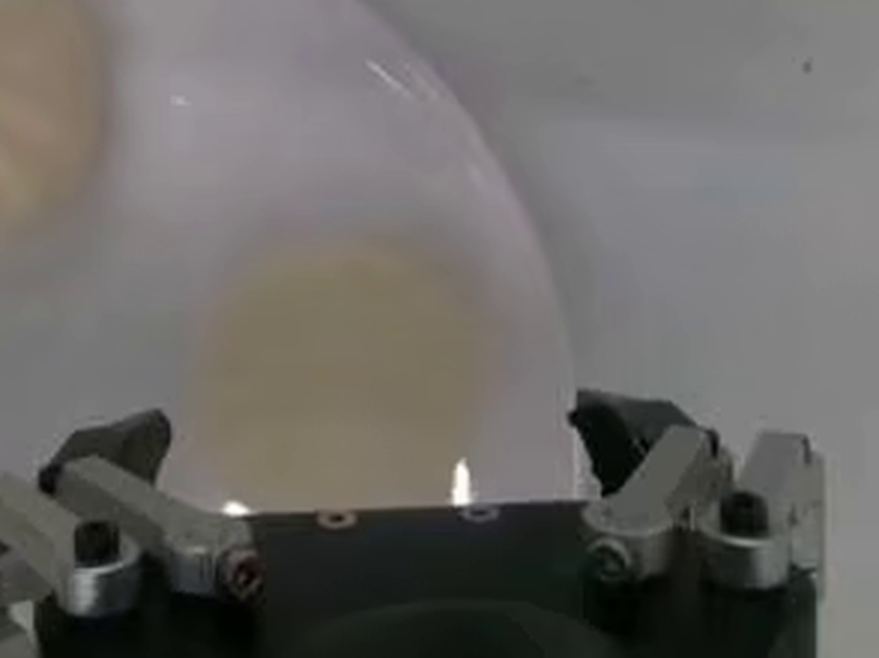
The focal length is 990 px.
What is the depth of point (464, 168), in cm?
29.3
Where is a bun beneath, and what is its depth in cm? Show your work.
Location: (342, 360)
Edges: (207, 373), (482, 373)
Span in the image = 482 - 207 = 275 px
Actual span: about 8.1 cm
Distance = focal length * actual span / span in the image = 990 * 8.1 / 275 = 29.2 cm
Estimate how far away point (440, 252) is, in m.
0.293
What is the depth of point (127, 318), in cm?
27.7
